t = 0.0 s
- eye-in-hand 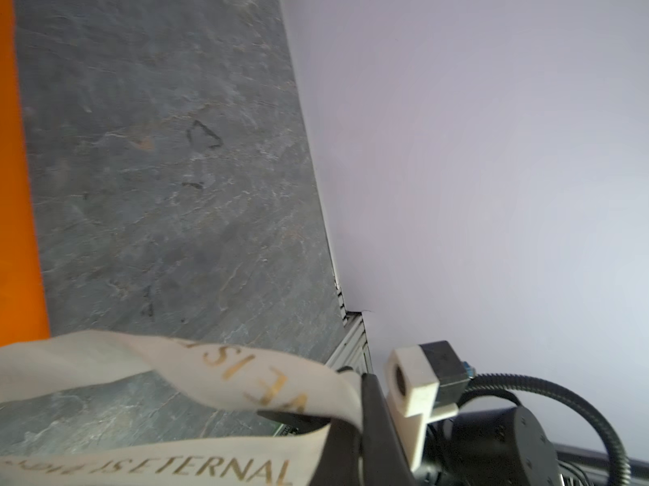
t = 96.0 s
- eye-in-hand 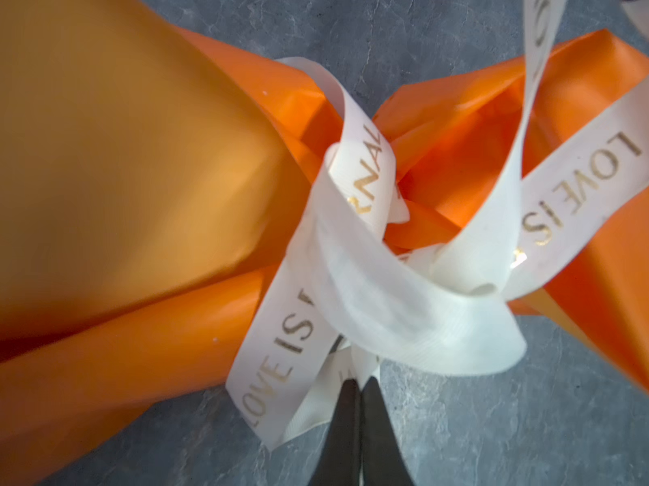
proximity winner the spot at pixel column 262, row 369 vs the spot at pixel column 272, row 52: the spot at pixel column 262, row 369
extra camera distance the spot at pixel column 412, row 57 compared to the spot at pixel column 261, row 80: 8.8 centimetres
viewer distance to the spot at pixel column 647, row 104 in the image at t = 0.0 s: 36.1 centimetres
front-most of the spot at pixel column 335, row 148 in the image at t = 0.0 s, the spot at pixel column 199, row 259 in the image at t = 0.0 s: the spot at pixel column 199, row 259 in the image at t = 0.0 s
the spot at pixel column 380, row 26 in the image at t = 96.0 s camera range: 17.4 centimetres
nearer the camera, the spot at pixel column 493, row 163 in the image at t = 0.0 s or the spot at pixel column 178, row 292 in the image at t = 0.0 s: the spot at pixel column 178, row 292 in the image at t = 0.0 s
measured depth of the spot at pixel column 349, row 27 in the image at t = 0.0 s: 53.2 centimetres
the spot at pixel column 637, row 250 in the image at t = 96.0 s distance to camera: 8.2 centimetres
